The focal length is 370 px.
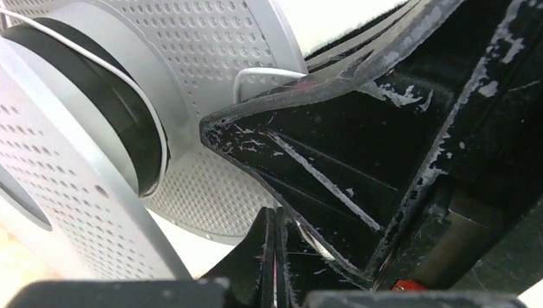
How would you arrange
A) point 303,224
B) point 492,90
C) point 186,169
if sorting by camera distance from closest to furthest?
point 492,90 → point 303,224 → point 186,169

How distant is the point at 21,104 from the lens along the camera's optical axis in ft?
0.271

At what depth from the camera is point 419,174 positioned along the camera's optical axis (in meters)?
0.082

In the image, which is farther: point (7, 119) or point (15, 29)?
point (15, 29)

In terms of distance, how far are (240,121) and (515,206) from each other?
3.28 inches

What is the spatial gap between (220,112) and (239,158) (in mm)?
18

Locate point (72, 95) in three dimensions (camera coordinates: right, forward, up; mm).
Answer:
(-66, 124, 19)

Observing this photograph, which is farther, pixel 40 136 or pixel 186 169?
pixel 186 169

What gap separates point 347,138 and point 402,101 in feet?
0.074

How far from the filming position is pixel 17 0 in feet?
0.577

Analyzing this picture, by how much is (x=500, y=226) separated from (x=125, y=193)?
80 millimetres

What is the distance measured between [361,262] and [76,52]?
11.9 cm

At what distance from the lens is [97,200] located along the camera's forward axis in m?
0.093

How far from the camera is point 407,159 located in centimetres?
9.3

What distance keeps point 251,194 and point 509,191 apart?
0.362ft

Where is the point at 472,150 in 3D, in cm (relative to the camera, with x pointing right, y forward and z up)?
(3.8, 7.0, 0.1)

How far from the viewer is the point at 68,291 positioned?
0.106ft

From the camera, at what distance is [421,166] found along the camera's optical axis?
0.266 ft

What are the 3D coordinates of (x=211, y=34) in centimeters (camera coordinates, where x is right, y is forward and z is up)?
(-1.9, 12.2, 3.9)

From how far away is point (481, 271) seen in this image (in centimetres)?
7.7

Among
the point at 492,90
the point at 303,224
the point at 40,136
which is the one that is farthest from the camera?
the point at 303,224

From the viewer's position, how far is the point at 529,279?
0.071 metres
